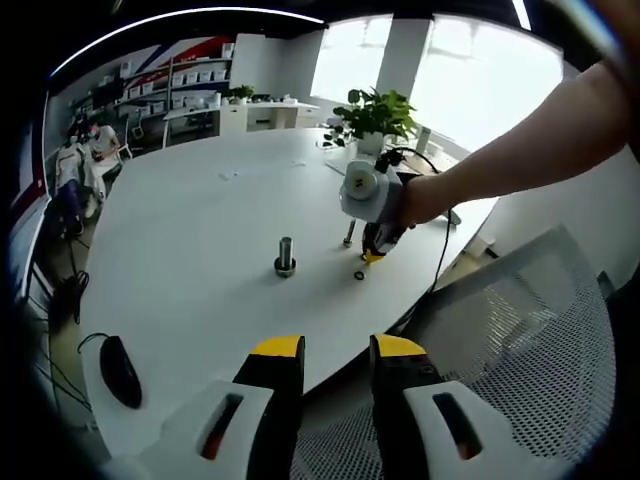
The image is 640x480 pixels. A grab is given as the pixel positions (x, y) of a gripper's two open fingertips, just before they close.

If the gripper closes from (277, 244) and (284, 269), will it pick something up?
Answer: Yes

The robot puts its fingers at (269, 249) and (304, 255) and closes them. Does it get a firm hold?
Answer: Yes

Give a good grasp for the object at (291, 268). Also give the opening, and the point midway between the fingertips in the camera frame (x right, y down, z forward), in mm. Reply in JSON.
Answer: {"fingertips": [[268, 259], [302, 254]], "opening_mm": 56, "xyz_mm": [-77, 22, 324]}

